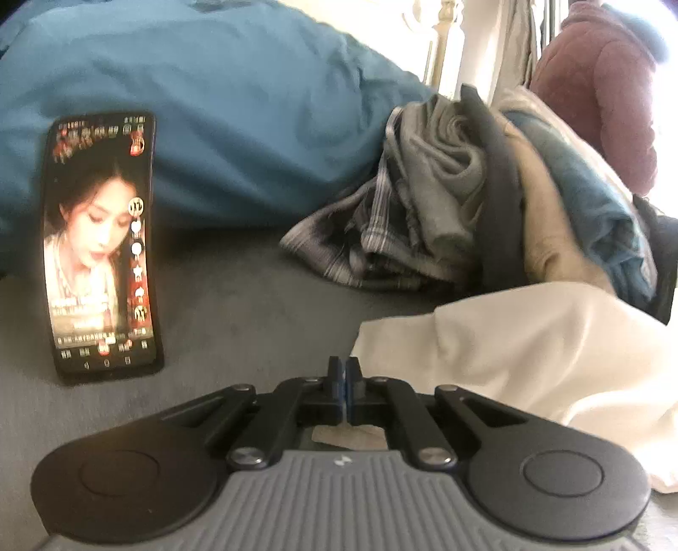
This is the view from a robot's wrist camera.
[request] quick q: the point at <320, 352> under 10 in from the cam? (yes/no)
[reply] Yes.
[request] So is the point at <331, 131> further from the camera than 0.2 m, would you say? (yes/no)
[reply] Yes.
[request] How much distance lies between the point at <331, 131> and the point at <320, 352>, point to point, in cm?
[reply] Approx. 18.6 cm.
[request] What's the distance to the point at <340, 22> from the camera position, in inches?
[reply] Approx. 25.8 in.
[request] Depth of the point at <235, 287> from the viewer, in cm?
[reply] Approx. 22.2 cm.
